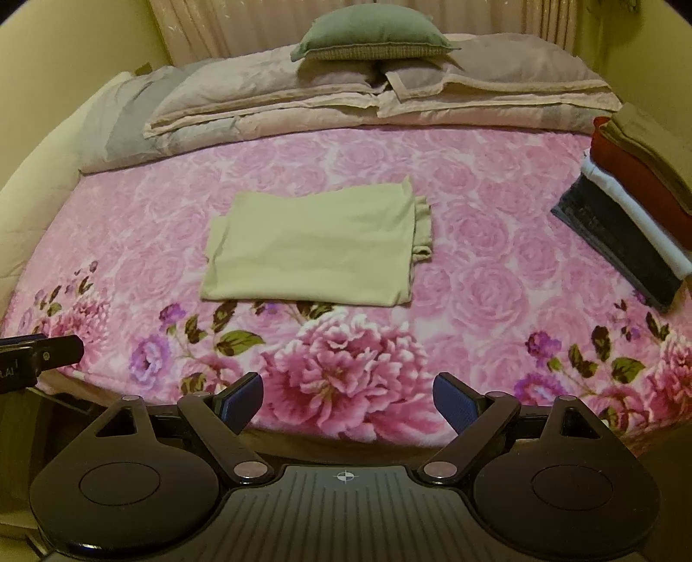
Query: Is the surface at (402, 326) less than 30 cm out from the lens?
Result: no
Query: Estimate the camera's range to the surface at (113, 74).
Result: Its depth is about 110.7 cm.
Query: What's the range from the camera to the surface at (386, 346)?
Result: I'd estimate 43.3 cm.
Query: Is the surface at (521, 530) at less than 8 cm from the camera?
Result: yes
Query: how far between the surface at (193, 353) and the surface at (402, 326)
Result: Around 32.3 cm.
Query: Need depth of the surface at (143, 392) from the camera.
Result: 44.0 cm from the camera.
